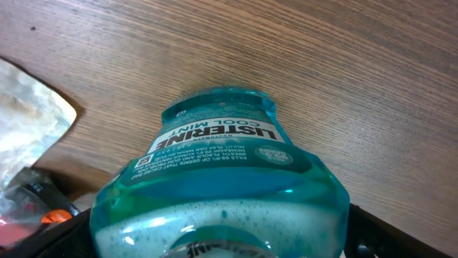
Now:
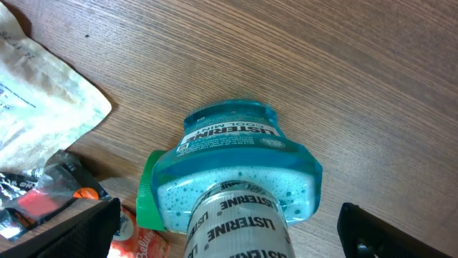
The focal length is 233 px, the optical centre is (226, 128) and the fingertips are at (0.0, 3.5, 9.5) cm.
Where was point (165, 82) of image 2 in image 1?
[137, 77]
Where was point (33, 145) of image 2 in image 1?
out of view
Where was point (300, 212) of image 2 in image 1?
out of view
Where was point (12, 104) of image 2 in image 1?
out of view
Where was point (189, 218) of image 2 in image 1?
out of view
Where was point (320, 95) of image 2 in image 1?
[323, 76]
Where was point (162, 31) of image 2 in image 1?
[124, 15]
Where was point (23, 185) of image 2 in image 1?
out of view
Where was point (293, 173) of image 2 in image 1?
[306, 212]
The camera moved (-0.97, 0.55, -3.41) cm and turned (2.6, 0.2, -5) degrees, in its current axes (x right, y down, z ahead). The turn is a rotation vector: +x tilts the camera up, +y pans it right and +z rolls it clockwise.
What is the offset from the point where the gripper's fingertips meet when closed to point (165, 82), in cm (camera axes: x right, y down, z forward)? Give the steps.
Match in image 1: (137, 77)
Lens distortion: small
With the camera's turn undone = (137, 77) rotated by (-2.6, -0.2, 5) degrees = (141, 80)
Shift in x = 141 - 165 = -24 px
Pixels from centre = 141 - 226 = -85 px
Depth = (focal length * move right - pixels from centre * move ahead) / shift = (233 * (-0.97) - (-85) * (-3.41)) / (-24) = (-226.01 - 289.85) / (-24) = -515.86 / (-24) = 21.5 cm
Right of the camera = (x - centre x) * depth / focal length = (165 - 226) * 21.5 / 233 = -5.6 cm
Down from the camera = (y - centre y) * depth / focal length = (82 - 128) * 21.5 / 233 = -4.2 cm
From the fingertips = (right, down, depth) - fingertips = (-5.6, -4.2, 21.5) - (0.0, 3.5, 9.5) = (-5.6, -7.7, 12.0) cm
Between the fingers? no
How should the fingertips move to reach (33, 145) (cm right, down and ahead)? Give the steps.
Match in image 1: out of view, so can't triangulate
Depth by eye ~ 22.0 cm
Right of the camera ~ -18.5 cm
Down from the camera ~ 1.6 cm
From the fingertips = (right, down, depth) - fingertips = (-18.5, 1.6, 22.0) - (0.0, 3.5, 9.5) = (-18.5, -1.9, 12.5) cm
Between the fingers? no
